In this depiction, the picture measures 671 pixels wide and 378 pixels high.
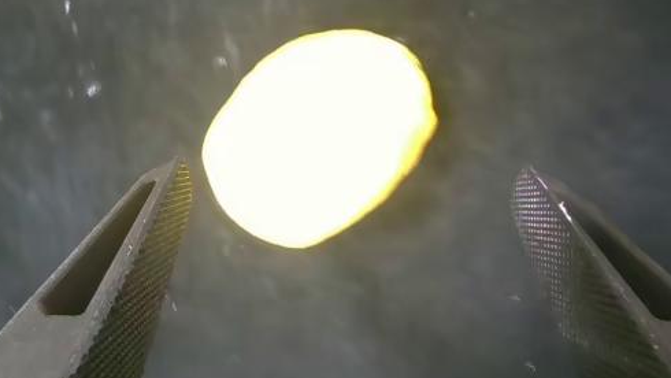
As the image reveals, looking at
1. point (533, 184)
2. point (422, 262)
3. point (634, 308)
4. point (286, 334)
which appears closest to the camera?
point (634, 308)

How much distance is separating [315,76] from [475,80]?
6.7cm

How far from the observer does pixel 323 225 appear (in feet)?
0.481

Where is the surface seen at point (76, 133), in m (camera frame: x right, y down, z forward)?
(-0.121, -0.026, 0.203)

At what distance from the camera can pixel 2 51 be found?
0.199 metres

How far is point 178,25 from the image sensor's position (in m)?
0.181

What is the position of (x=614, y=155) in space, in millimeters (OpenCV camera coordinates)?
(100, -12, 163)

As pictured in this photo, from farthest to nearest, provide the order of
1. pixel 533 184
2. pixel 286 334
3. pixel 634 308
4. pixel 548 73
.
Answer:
pixel 286 334 > pixel 548 73 > pixel 533 184 > pixel 634 308

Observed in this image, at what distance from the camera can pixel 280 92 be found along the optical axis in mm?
133

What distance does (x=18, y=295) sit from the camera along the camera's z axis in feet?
0.775

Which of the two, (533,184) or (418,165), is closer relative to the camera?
(533,184)

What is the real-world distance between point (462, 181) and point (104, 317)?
0.136 m

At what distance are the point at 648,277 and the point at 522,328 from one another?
0.348 ft

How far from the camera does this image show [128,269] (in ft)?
0.290

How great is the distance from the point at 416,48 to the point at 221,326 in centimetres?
15.6

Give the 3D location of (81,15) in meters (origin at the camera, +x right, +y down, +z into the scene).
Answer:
(-0.109, -0.074, 0.187)

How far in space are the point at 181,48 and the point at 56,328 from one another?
0.137 meters

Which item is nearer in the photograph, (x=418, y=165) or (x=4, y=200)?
(x=418, y=165)

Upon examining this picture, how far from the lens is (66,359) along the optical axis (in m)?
0.069

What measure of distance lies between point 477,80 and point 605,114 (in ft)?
0.150

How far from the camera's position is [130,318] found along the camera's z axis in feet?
0.287

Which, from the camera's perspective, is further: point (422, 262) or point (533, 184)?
point (422, 262)

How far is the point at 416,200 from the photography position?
181 millimetres
